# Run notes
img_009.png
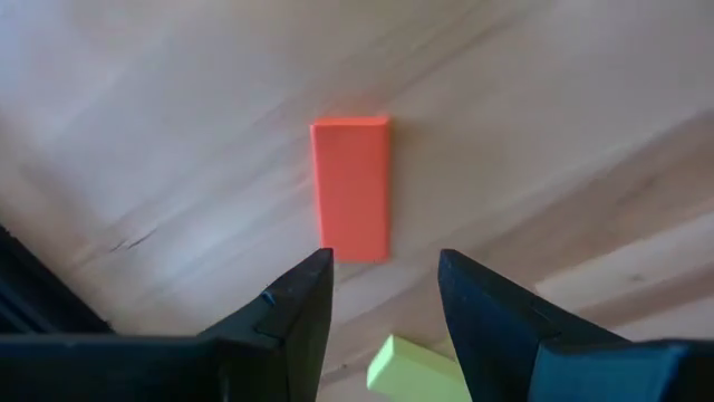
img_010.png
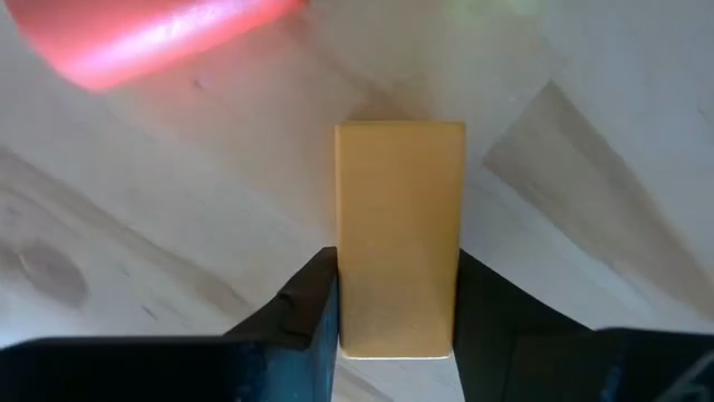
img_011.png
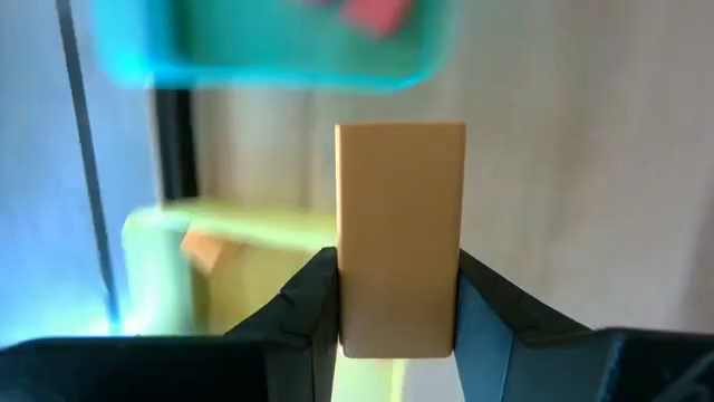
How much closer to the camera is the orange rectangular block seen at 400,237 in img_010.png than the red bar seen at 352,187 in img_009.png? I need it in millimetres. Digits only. 65
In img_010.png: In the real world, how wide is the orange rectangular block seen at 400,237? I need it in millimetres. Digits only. 28
